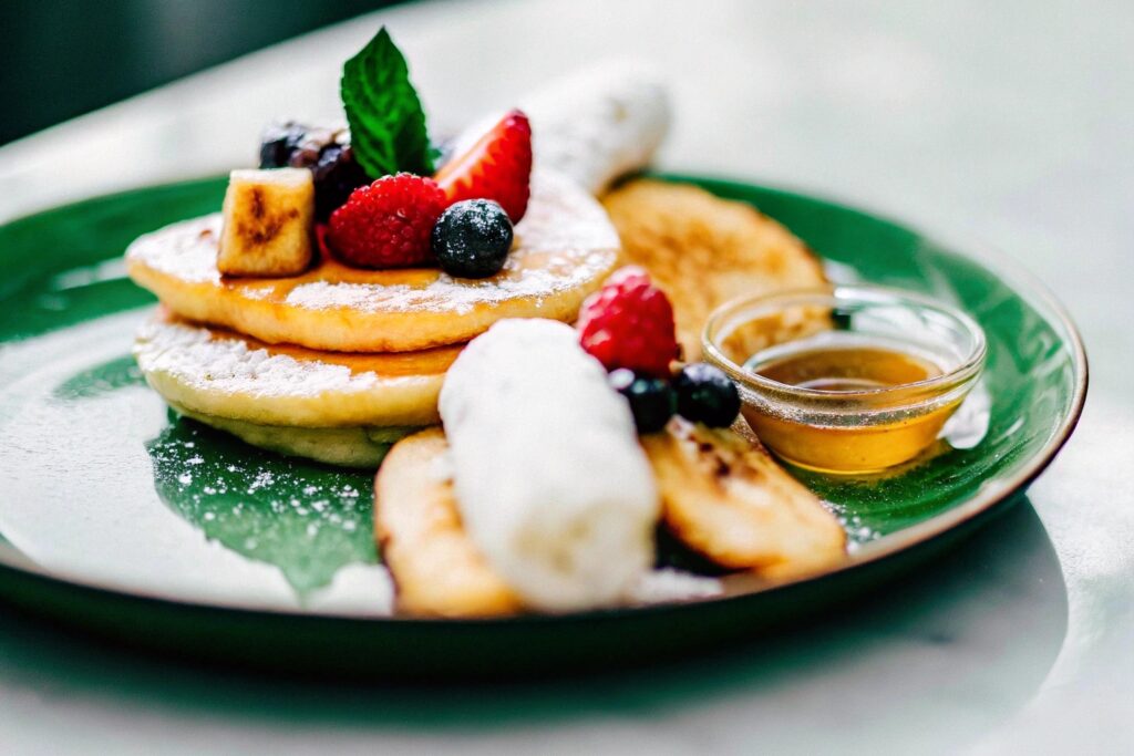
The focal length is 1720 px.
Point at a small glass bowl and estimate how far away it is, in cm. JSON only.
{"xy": [852, 411], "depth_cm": 32.2}
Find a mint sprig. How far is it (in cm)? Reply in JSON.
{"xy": [384, 111], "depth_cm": 34.4}
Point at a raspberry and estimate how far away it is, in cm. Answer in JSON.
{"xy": [387, 223], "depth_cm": 33.5}
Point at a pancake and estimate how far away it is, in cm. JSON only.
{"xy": [388, 294], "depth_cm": 32.9}
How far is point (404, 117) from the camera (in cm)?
34.5
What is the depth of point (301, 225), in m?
0.337
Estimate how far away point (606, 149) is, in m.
0.425
